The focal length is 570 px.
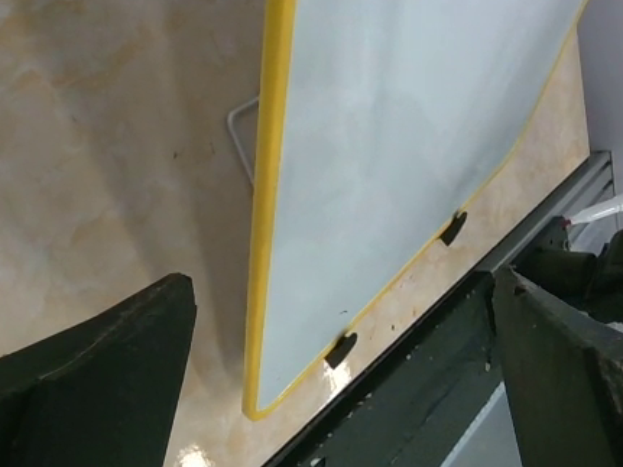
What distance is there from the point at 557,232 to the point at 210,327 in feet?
1.583

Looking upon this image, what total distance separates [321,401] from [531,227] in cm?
34.9

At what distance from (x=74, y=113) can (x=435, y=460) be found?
0.402 metres

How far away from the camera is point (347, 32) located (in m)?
0.165

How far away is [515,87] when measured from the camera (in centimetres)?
37.9

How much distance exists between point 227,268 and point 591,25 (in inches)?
26.05

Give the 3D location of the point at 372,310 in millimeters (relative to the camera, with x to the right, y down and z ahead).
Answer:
(46, 57, 423)

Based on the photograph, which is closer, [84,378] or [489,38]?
[84,378]

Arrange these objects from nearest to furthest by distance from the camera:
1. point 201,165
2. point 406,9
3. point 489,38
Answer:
point 406,9
point 489,38
point 201,165

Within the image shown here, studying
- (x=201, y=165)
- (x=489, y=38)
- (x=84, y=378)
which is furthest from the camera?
(x=201, y=165)

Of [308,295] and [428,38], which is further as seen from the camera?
[308,295]

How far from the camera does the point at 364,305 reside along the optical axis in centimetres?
36.7

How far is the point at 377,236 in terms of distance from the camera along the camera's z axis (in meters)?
0.308

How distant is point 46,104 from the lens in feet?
0.821

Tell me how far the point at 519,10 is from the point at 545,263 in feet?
1.172

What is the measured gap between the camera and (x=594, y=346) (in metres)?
0.089

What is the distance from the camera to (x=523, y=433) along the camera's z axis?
119 millimetres

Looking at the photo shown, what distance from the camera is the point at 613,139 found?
0.783 m

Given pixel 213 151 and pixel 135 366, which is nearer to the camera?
pixel 135 366

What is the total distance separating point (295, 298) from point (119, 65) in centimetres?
14.0

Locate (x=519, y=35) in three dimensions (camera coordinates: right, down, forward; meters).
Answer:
(0.120, -0.114, 0.316)

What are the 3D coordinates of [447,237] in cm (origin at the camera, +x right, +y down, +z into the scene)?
(11.1, 0.3, 45.7)

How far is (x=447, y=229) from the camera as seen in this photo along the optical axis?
44.8 centimetres
